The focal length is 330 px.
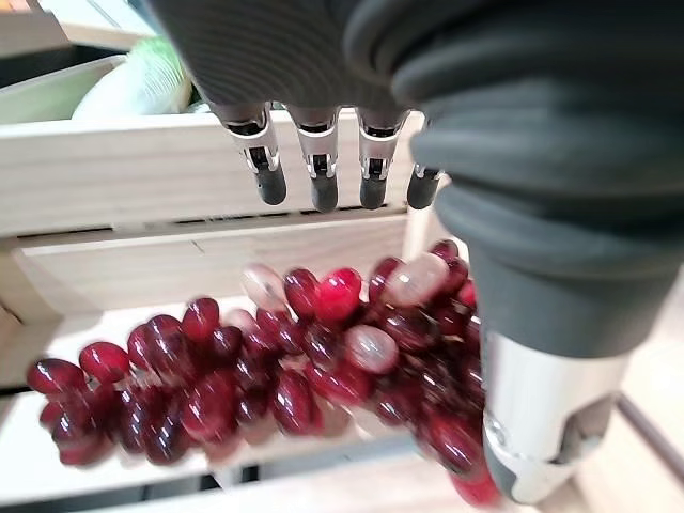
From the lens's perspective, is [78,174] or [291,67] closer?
[291,67]

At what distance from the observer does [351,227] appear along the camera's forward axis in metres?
0.309

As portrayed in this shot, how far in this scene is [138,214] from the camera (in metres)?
0.278

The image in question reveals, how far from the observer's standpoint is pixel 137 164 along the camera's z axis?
10.08 inches

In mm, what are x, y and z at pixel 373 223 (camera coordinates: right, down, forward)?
(23, -50, 309)

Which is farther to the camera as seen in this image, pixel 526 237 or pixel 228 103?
pixel 228 103

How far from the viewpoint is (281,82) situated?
77mm

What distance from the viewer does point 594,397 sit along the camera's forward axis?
0.221 feet

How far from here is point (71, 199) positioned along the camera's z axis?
26.1cm

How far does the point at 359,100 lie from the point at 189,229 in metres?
0.255

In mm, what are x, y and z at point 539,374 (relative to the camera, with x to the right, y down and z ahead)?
(38, 19, 68)

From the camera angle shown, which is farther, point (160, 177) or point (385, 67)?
point (160, 177)

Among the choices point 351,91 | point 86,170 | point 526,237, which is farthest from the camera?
point 86,170

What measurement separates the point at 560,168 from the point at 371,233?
26.8cm

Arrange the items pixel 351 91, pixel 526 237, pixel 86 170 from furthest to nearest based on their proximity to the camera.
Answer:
pixel 86 170 > pixel 351 91 > pixel 526 237

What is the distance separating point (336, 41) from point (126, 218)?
0.922 feet

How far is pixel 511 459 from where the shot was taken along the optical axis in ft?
0.268

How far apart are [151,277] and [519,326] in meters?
0.318

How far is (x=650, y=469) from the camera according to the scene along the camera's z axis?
0.132m

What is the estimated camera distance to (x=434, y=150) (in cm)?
6.1

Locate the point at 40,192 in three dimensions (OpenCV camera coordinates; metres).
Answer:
(-0.231, -0.064, 0.253)

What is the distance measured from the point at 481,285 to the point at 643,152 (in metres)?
0.033

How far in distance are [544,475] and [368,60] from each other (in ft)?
0.323
